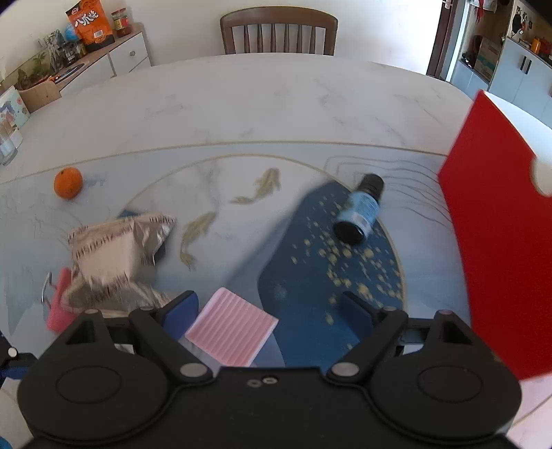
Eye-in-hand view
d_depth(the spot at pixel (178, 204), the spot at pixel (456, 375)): 16.7 cm
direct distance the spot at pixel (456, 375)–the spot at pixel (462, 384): 0.4 cm
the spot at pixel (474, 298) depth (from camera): 14.6 cm
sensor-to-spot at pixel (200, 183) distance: 22.3 cm
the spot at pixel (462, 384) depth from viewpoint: 4.0 cm
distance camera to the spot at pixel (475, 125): 14.6 cm
